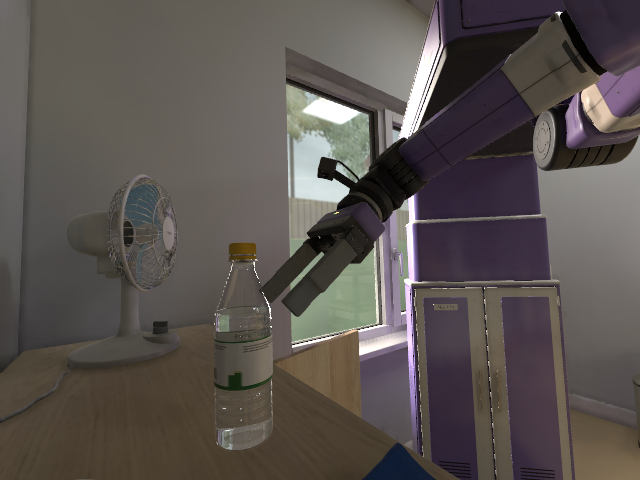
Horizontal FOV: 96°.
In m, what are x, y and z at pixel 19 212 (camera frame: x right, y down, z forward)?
(-0.722, -0.066, 0.691)

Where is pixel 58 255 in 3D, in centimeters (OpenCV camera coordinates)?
(-68.3, 4.0, 75.0)

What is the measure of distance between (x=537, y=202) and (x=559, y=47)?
3.167ft

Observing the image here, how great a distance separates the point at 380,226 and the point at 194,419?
1.096 feet

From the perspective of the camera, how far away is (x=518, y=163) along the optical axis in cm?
103.9

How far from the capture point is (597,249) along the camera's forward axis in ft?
6.055

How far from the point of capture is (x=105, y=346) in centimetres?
59.0

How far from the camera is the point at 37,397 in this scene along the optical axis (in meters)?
0.419

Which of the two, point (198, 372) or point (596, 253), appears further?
point (596, 253)

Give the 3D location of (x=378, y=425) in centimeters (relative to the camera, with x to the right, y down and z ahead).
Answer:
(27.9, 88.4, 137.0)

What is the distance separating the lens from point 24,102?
714 mm

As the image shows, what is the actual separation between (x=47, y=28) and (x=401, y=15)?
1713 millimetres

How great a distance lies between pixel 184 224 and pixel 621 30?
0.984m

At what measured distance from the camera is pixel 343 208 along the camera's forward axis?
39.0 centimetres

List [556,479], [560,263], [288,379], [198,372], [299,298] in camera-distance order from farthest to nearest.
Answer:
[560,263] > [556,479] > [198,372] > [288,379] > [299,298]

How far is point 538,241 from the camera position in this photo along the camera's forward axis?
1.007 m

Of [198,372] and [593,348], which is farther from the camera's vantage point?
[593,348]

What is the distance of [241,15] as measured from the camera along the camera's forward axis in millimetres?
1101

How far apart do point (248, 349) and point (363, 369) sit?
1180 mm

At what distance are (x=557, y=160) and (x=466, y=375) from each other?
793 millimetres

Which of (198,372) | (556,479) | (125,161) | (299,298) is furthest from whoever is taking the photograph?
(556,479)

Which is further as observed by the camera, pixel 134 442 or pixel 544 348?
pixel 544 348

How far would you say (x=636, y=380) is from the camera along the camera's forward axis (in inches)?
60.07
